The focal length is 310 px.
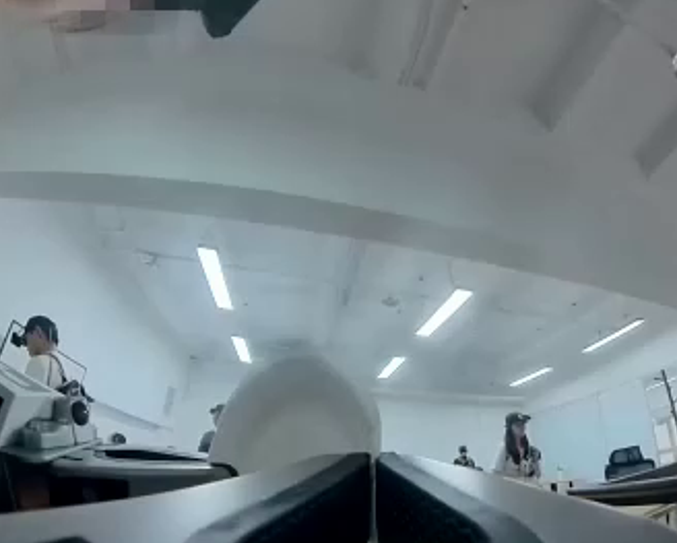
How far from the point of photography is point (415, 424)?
20.169 feet

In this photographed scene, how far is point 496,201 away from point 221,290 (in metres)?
3.061

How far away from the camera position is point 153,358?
501.1 centimetres

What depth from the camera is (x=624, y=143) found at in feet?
7.832

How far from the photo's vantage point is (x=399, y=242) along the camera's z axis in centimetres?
157.9

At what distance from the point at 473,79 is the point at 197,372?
692.4 cm

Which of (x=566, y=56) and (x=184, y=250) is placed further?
(x=184, y=250)

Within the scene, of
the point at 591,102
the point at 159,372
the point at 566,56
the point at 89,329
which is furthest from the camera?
the point at 159,372

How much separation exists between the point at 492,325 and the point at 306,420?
5.859 metres

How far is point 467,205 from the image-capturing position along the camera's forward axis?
154.6cm

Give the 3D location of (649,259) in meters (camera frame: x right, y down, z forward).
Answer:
(2.351, -0.155, 1.707)

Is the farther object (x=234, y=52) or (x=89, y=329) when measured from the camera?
(x=89, y=329)

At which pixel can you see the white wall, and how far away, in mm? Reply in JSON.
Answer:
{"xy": [566, 434], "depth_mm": 4875}

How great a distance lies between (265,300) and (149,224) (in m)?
2.018

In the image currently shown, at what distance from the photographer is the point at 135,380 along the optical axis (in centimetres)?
448.3

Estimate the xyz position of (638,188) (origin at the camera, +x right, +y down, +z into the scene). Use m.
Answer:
(3.063, -0.950, 2.342)

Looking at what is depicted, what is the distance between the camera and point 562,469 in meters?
4.569

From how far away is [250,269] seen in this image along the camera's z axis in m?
4.197
